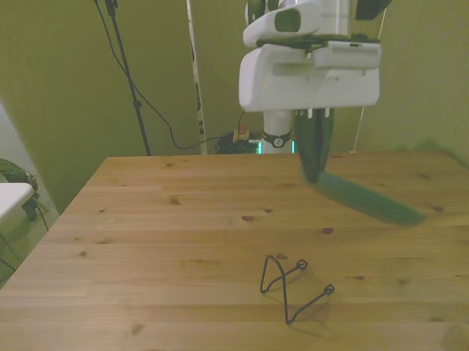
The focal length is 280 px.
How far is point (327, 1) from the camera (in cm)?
30.6
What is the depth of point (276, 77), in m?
0.328
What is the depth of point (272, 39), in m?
0.307
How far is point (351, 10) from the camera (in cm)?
39.8
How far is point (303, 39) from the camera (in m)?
0.318
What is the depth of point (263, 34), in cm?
30.0
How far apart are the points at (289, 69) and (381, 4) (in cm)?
18.2
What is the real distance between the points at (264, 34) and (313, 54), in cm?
6.7
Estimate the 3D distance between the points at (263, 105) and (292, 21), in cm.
9.3
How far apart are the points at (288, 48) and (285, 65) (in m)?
0.020
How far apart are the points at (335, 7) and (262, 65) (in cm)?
10.0
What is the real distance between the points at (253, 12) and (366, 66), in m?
0.475
